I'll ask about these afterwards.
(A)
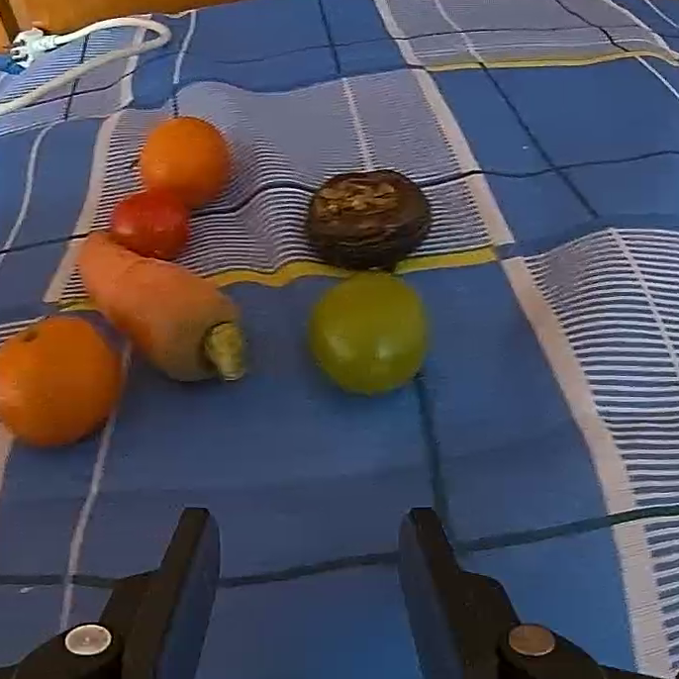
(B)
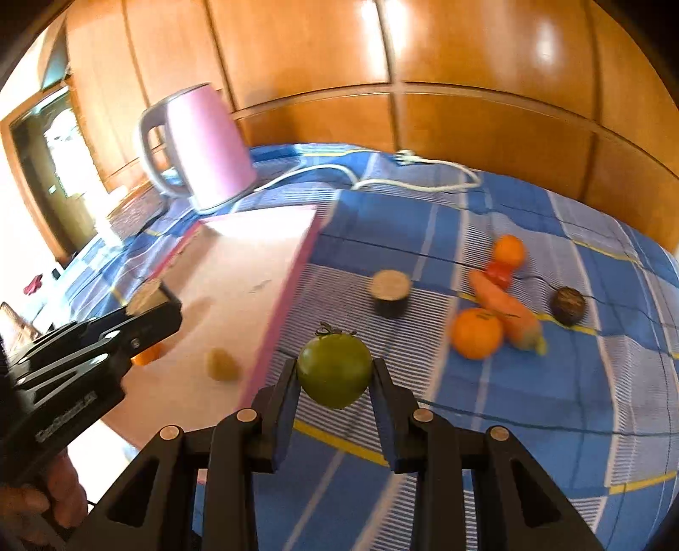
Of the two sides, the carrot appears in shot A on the left.
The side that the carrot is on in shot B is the right.
